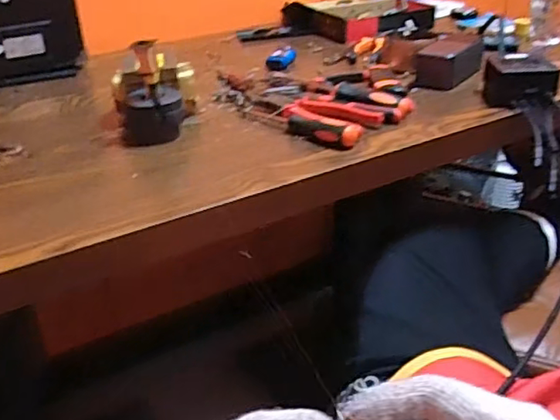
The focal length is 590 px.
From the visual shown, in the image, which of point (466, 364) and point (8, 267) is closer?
point (8, 267)

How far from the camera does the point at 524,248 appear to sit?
0.865 meters

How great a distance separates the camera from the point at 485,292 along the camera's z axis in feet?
2.348

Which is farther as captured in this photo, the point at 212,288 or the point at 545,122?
the point at 212,288

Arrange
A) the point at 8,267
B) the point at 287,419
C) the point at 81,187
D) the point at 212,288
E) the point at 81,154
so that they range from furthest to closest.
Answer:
1. the point at 212,288
2. the point at 81,154
3. the point at 81,187
4. the point at 8,267
5. the point at 287,419

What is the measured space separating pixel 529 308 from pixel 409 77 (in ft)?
1.207

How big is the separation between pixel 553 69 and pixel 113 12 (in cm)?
67.6

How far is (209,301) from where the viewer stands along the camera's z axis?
133.4 cm

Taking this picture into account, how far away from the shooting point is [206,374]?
1.347m

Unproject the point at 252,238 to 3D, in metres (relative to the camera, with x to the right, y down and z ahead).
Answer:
(-0.062, 0.065, 1.318)

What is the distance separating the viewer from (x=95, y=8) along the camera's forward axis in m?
0.953

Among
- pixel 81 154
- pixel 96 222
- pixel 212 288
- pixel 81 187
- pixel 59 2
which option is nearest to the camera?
pixel 96 222

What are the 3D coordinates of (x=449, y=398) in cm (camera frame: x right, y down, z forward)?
(8.0, 9.0, 28.4)

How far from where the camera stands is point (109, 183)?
0.606 m

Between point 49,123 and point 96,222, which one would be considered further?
point 49,123

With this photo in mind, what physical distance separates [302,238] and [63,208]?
2.659 ft

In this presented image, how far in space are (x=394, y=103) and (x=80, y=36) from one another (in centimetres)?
54.5

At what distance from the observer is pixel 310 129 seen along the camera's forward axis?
68.0cm

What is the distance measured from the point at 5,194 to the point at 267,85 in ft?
1.298

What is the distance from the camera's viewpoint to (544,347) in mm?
801

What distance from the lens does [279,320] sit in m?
1.374

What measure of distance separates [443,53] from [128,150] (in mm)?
436

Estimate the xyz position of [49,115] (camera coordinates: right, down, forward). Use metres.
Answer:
(-0.306, -0.126, 0.771)
